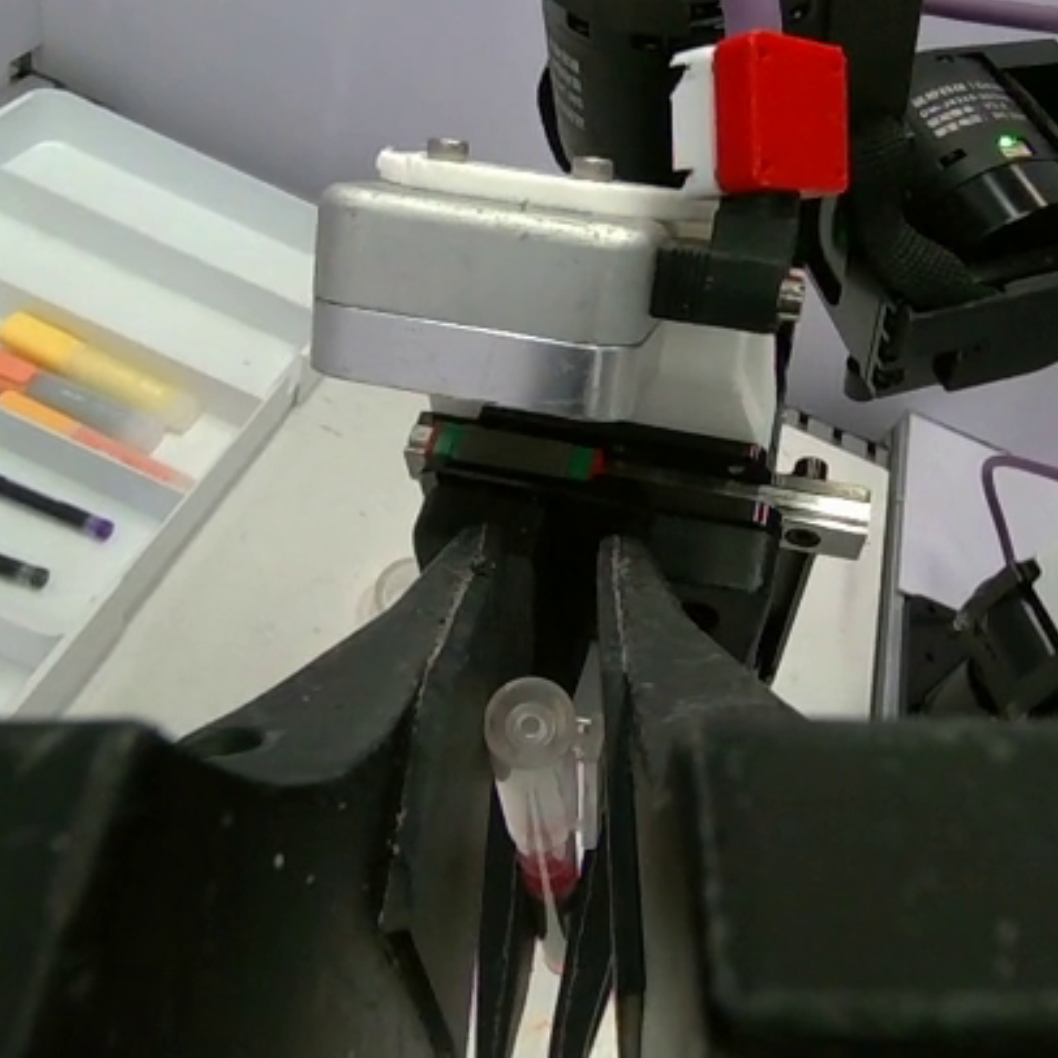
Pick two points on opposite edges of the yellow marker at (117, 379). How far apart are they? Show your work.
Real size ≈ 11.8 cm
Edge pixels: (0, 324), (196, 416)
Size in pixels = sqrt((196 - 0)^2 + (416 - 324)^2) = 217 px
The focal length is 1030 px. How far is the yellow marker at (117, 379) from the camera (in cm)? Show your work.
Distance from the camera = focal length * real size / size in pixels = 1030 * 11.8 / 217 = 56.0 cm
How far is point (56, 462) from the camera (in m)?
0.532
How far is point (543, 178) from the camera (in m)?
0.125
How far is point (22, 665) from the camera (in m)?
0.468
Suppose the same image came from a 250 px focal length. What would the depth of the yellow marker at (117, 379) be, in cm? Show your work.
Distance from the camera = focal length * real size / size in pixels = 250 * 11.8 / 217 = 13.6 cm
